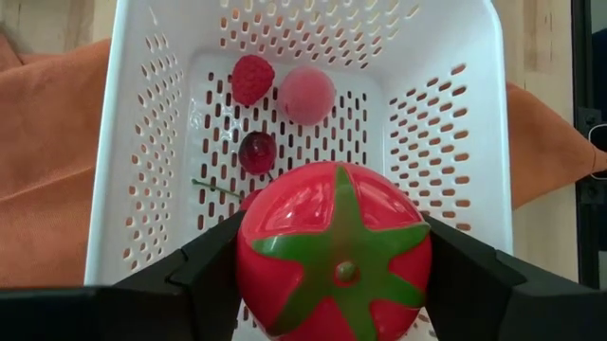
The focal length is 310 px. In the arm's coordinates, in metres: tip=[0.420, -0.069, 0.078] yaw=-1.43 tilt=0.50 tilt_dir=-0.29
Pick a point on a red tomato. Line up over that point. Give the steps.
Red tomato: at (331, 251)
Spot straight below the gripper: (333, 226)
Error right in the image ≈ -0.011 m
Error up in the image ≈ -0.004 m
Image right, in the arm's axes = (cos(yaw), sin(yaw)) = (cos(-1.43), sin(-1.43)) = (0.140, -0.990)
Image up, in the arm's axes = (-sin(yaw), cos(yaw)) = (0.990, 0.140)
Move = error right × image right + error up × image up = -0.011 × (0.140, -0.990) + (-0.004) × (0.990, 0.140) = (-0.005, 0.010) m
Target = tip + move = (0.420, -0.069) + (-0.005, 0.010) = (0.415, -0.059) m
Length of the move = √((-0.005)² + 0.010²) = 0.011 m
Lined up before moving (within 0.02 m)? 0.011 < 0.02, so yes
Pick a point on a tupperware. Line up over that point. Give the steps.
Tupperware: at (151, 142)
Spot straight below the gripper: (333, 226)
Error right in the image ≈ -0.068 m
Error up in the image ≈ 0.033 m
Image right, in the arm's axes = (cos(yaw), sin(yaw)) = (cos(-1.43), sin(-1.43)) = (0.140, -0.990)
Image up, in the arm's axes = (-sin(yaw), cos(yaw)) = (0.990, 0.140)
Move = error right × image right + error up × image up = -0.068 × (0.140, -0.990) + 0.033 × (0.990, 0.140) = (0.023, 0.072) m
Target = tip + move = (0.420, -0.069) + (0.023, 0.072) = (0.443, 0.003) m
Length of the move = √(0.023² + 0.072²) = 0.076 m
Lined up before moving (within 0.02 m)? 0.076 ≥ 0.02, so no
